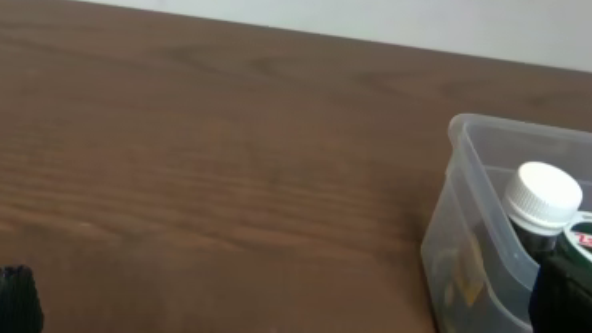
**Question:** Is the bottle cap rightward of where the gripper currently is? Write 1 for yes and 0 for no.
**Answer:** 1

